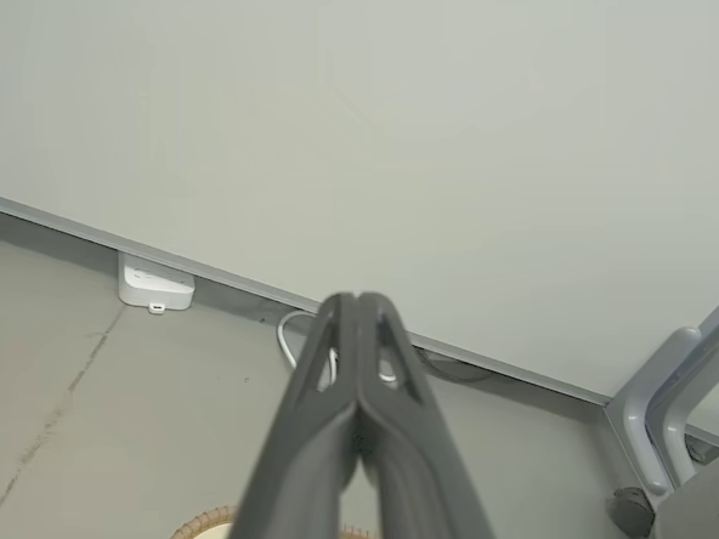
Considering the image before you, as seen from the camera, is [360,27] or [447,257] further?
[447,257]

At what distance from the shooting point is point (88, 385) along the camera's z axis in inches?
26.20

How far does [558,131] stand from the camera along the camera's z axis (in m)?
0.671

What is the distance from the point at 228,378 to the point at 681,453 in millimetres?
681

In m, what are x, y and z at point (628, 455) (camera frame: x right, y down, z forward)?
(0.393, 0.272, 0.852)

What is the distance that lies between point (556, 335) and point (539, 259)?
0.138 m

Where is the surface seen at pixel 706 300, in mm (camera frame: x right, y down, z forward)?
(480, 43, 804)

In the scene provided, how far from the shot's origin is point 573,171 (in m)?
0.699

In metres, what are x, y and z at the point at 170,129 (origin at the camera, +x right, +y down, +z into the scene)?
(-0.213, -0.160, 0.678)

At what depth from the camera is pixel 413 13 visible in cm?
60.3

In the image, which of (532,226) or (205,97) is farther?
(532,226)

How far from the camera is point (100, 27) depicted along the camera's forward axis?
0.616 metres

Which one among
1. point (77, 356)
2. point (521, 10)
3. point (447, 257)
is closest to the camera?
point (521, 10)

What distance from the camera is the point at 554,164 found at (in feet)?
2.276

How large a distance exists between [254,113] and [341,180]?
126 millimetres

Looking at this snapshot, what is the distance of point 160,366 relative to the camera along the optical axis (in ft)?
2.381

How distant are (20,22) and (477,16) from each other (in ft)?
1.558

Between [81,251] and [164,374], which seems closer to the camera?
[164,374]

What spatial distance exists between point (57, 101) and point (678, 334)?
857 millimetres

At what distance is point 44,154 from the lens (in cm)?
69.7

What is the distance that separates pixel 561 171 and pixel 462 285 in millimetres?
197

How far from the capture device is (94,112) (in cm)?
66.9

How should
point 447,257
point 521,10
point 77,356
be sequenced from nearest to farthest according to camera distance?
point 521,10 < point 77,356 < point 447,257
